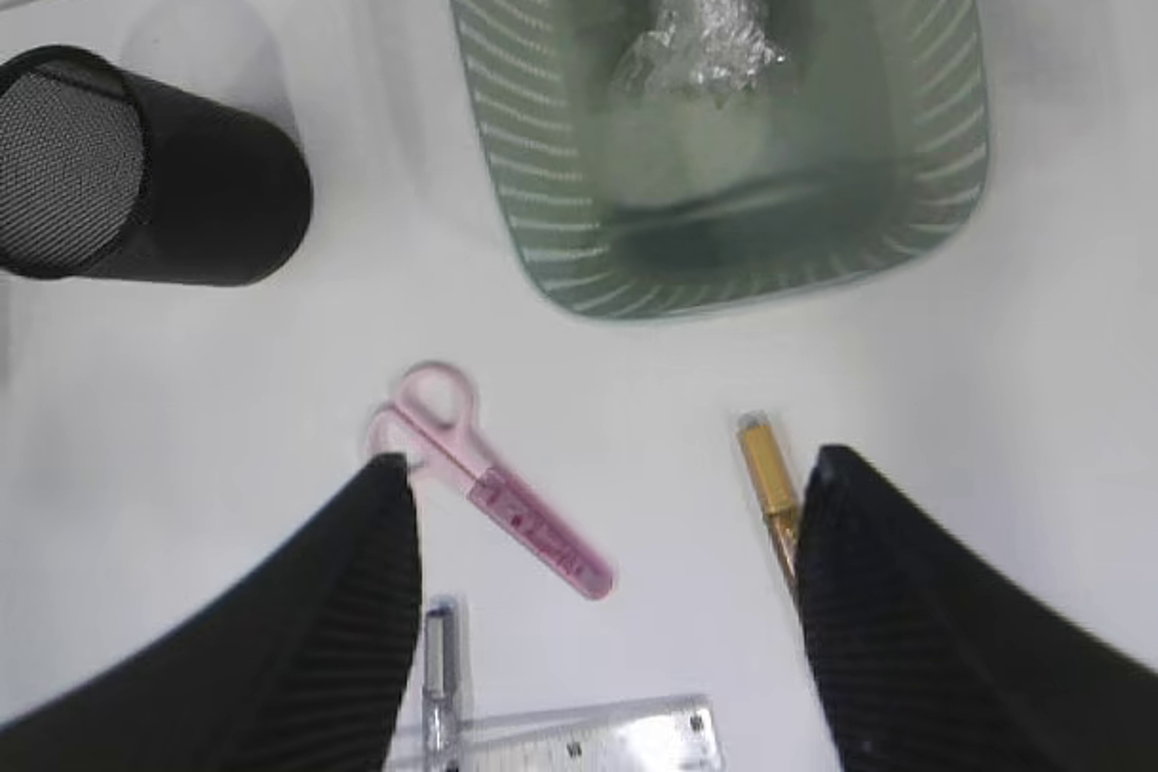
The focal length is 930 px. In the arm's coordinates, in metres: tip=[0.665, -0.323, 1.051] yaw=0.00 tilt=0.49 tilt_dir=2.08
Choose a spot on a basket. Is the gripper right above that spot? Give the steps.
Basket: at (550, 221)
Spot straight below the gripper: (753, 340)
Gap right in the image ≈ -0.068 m
Gap up in the image ≈ 0.045 m
Image right, in the arm's axes = (cos(yaw), sin(yaw)) = (cos(0.00), sin(0.00)) = (1.000, 0.000)
Image up, in the arm's axes = (-sin(yaw), cos(yaw)) = (0.000, 1.000)
Move = gap right × image right + gap up × image up = -0.068 × (1.000, 0.000) + 0.045 × (0.000, 1.000) = (-0.068, 0.045) m
Target = tip + move = (0.665, -0.323) + (-0.068, 0.045) = (0.597, -0.278) m
Length of the move = √((-0.068)² + 0.045²) = 0.082 m
Lined up (within 0.02 m)? 0.082 ≥ 0.02, so no
